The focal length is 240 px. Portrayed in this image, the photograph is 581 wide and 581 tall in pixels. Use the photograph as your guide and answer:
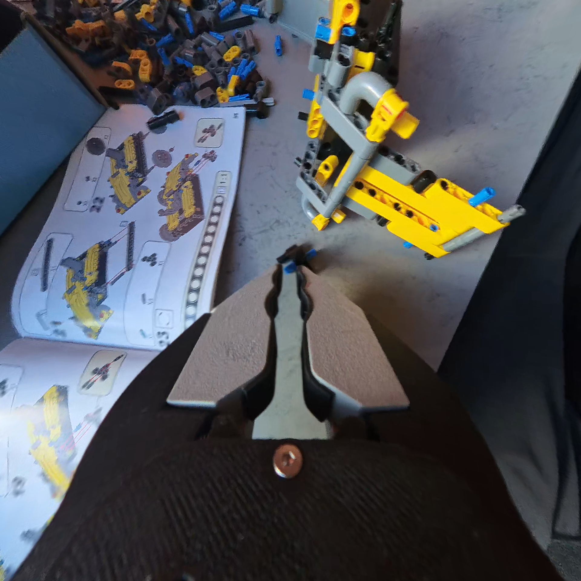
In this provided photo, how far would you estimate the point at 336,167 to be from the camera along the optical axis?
13.5 cm

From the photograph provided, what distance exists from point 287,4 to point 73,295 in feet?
0.767

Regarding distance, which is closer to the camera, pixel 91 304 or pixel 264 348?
pixel 264 348

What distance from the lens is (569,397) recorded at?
0.208m

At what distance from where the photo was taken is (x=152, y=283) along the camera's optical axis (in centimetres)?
15.0

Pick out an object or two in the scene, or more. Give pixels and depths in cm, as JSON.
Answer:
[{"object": "part-built model", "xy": [377, 176], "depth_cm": 11.7}, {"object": "open instruction booklet", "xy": [132, 226], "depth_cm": 16.5}, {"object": "table", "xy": [471, 78], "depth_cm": 18.1}, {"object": "box", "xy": [41, 106], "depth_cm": 15.4}]

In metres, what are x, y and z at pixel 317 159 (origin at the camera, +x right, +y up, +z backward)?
(0.015, 0.072, -0.134)

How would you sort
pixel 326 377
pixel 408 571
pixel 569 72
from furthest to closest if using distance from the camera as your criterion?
pixel 569 72
pixel 326 377
pixel 408 571

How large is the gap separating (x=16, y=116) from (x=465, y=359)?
0.375m

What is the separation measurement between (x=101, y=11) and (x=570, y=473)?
53.1 centimetres

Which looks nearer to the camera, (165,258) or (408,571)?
(408,571)

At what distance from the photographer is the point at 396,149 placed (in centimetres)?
17.4

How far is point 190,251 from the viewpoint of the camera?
0.156 metres

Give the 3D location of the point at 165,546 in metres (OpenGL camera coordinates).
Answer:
(-0.020, -0.042, -0.040)

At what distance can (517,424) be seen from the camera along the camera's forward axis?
20.7 centimetres

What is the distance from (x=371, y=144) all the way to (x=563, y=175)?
302mm

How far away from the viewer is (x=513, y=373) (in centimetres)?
21.5

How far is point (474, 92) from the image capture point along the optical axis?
0.179 metres
